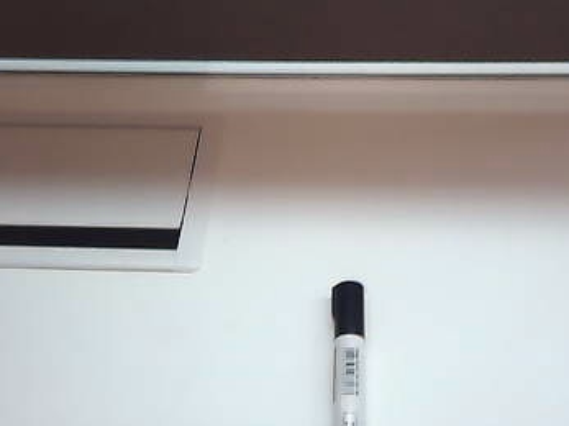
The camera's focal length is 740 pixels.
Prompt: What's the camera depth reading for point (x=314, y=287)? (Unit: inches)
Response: 15.6

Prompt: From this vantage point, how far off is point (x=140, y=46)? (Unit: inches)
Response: 18.6

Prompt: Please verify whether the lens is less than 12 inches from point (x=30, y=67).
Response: No

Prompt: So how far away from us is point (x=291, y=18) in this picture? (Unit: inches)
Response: 17.4

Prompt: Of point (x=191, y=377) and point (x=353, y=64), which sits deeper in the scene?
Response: point (x=353, y=64)

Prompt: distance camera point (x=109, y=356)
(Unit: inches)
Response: 15.0

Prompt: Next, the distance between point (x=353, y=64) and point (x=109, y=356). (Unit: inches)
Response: 9.7

